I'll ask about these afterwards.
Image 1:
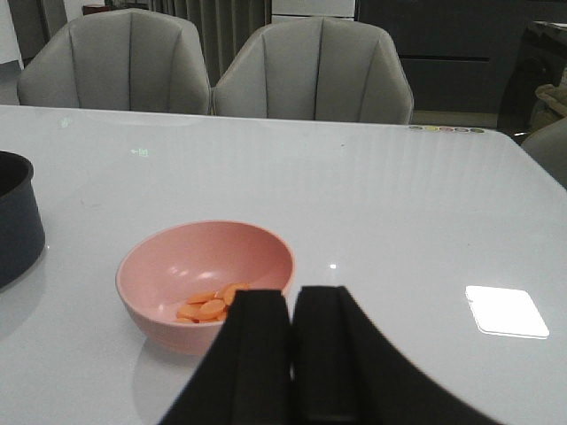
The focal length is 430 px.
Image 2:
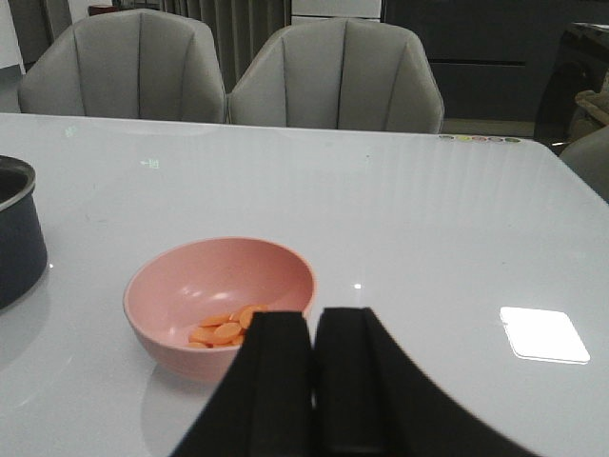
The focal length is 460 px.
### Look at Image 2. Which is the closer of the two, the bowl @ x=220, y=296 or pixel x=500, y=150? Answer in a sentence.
Of the bowl @ x=220, y=296 and pixel x=500, y=150, the lower depth value goes to the bowl @ x=220, y=296.

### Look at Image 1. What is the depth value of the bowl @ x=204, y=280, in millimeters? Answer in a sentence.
From where the picture was taken, the bowl @ x=204, y=280 is about 390 millimetres away.

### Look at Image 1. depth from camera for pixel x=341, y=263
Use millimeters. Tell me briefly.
The depth at pixel x=341, y=263 is 427 millimetres.

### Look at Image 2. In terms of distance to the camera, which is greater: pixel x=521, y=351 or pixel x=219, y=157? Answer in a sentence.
Comparing pixel x=219, y=157 and pixel x=521, y=351, the more distant object is pixel x=219, y=157.

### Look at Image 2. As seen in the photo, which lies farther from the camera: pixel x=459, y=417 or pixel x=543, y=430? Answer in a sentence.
Ranking pixel x=459, y=417 and pixel x=543, y=430 by depth, the farther comes out as pixel x=543, y=430.

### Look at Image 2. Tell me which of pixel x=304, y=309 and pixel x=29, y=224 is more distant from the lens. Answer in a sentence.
Of pixel x=304, y=309 and pixel x=29, y=224, the one sitting further away is pixel x=29, y=224.

